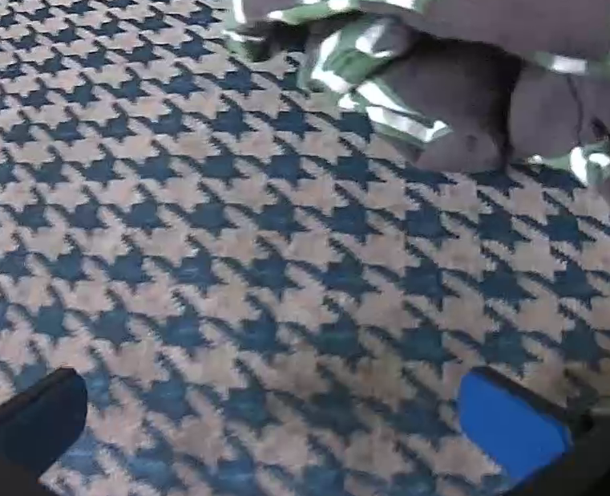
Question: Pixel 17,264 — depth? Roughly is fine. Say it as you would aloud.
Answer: one hundred ninety-seven millimetres

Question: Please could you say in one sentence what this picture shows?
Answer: The picture shows a gripper's two fingers over a patterned surface with a crumpled piece of fabric lying on it.

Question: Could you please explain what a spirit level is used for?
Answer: A spirit level is used to check whether a surface is perfectly horizontal or vertical.

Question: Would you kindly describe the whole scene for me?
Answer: A surface with a blue and beige houndstooth pattern fills most of the view. A crumpled bundle of dark grey fabric with green and white parts lies toward the upper right. Two gripper fingers reach in from the lower left and lower right, and the right one has a bright blue pad.

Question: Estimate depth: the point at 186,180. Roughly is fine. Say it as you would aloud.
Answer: two hundred nine millimetres

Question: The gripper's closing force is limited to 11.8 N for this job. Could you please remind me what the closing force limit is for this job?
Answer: The closing force is limited to 11.8 N.

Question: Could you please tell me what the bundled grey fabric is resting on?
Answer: The bundled grey fabric is resting on a surface with a houndstooth pattern.

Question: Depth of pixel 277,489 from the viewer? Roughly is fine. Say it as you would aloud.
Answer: one hundred forty-eight millimetres

